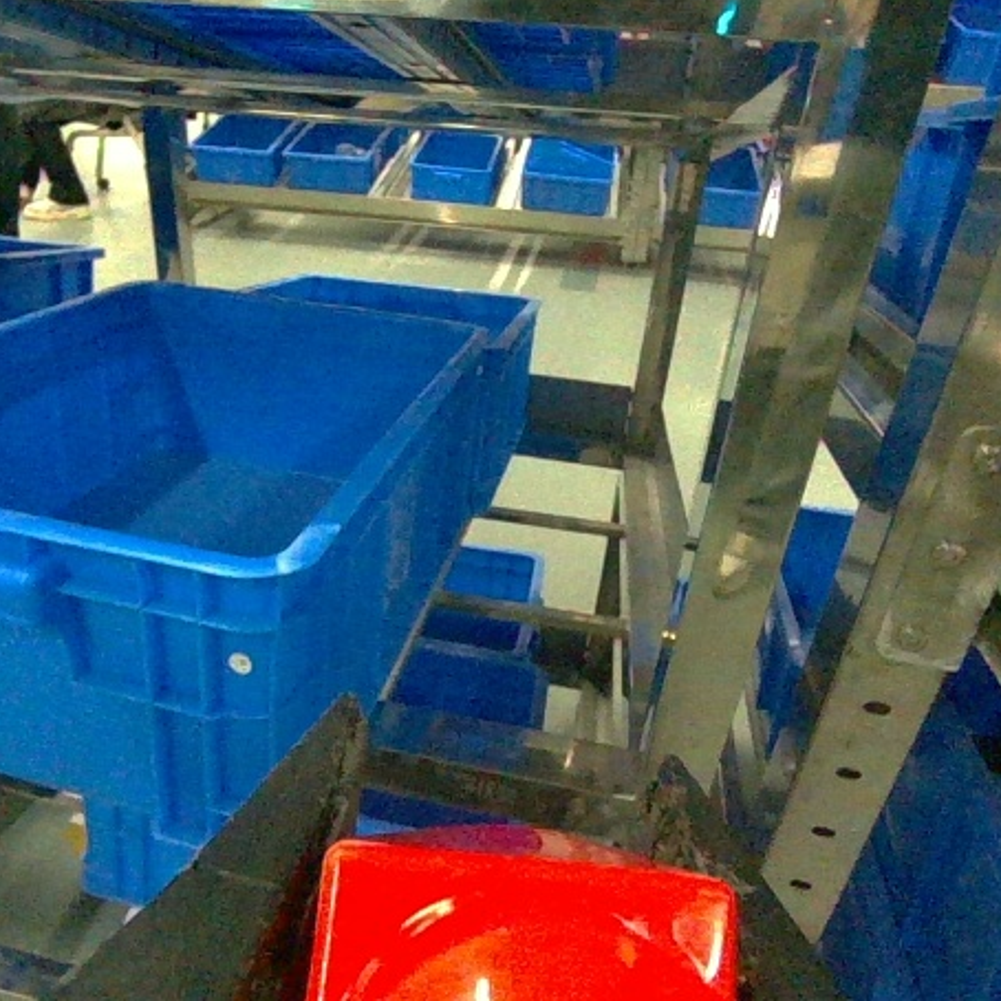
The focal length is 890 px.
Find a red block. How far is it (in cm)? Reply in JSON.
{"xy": [481, 911], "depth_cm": 6.3}
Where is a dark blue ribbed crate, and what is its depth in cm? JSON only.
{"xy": [84, 547], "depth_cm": 34.7}
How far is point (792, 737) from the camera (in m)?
0.513
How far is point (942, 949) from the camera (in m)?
0.549
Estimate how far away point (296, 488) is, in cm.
77.6
